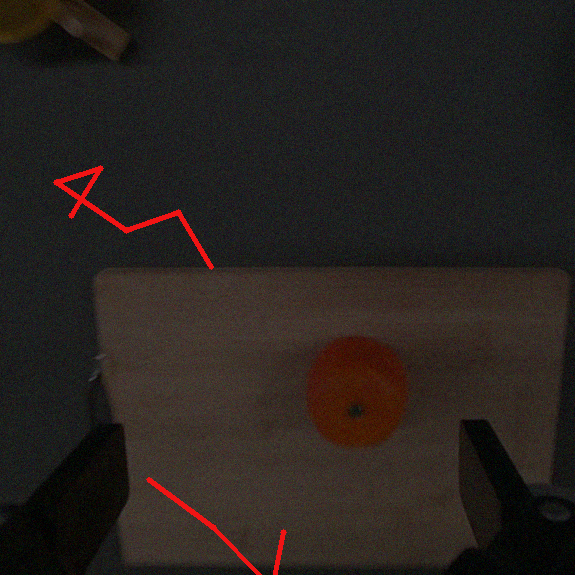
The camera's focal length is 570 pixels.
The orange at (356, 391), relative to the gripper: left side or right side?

right

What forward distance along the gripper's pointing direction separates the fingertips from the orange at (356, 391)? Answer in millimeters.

187 mm

